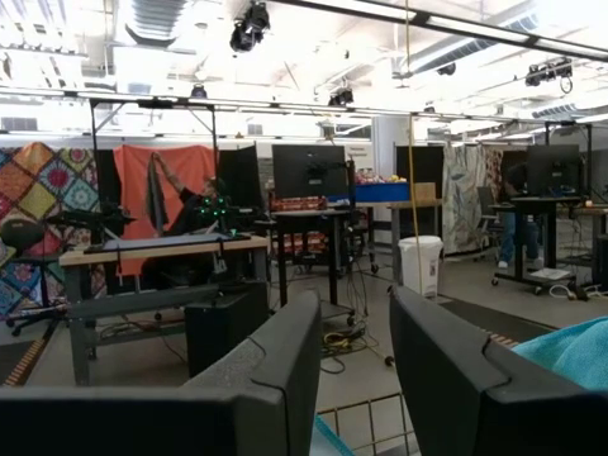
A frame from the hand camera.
**Question:** how far past the spot at (371, 359) is the spot at (113, 143), depth-wise
No need to be exact.
**Answer:** 2.1 metres.

**Question:** At what distance from the camera does the spot at (28, 255) appear? No need to be exact.
**Answer:** 4.2 metres.

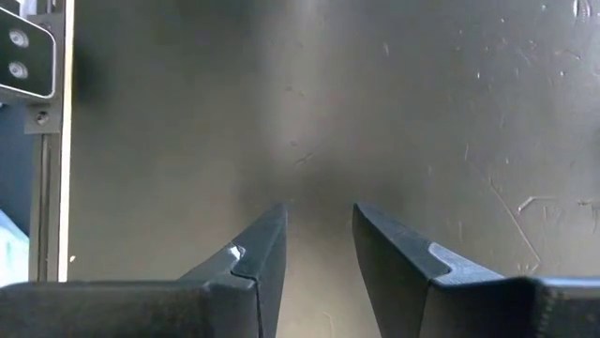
**Question:** At what distance from the camera does the spot at (99, 133) appear? No need to be exact.
**Answer:** 0.2 metres.

